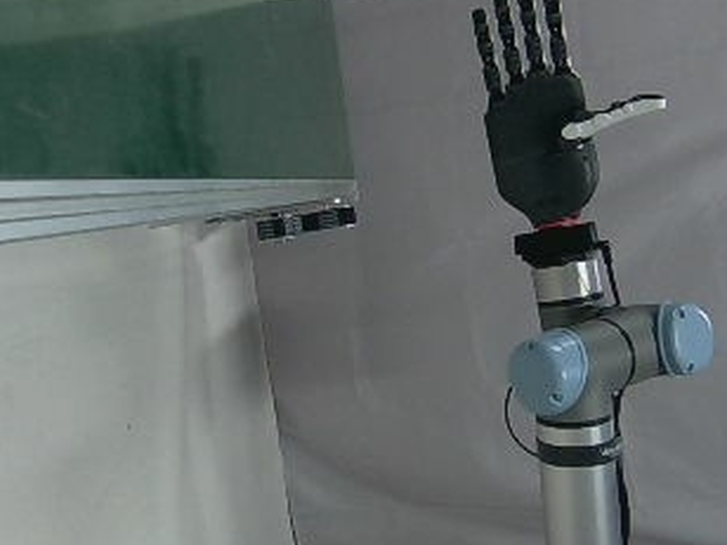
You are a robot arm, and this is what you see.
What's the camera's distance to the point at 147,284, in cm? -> 108.2 cm
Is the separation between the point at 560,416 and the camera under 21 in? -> No
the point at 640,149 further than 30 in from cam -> Yes
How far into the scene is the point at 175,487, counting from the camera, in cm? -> 109.0 cm
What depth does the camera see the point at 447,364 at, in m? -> 1.535 m
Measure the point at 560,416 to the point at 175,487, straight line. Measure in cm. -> 38.8 cm
